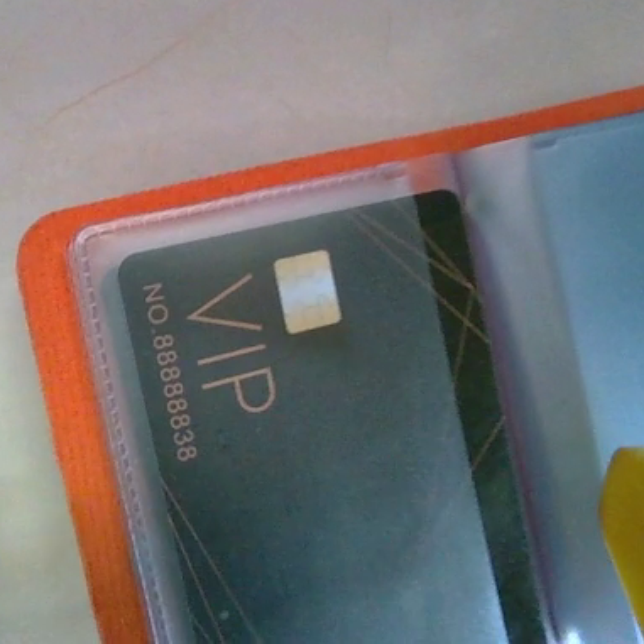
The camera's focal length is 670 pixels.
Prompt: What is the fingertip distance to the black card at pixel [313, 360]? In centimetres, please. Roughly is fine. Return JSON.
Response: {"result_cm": 2}

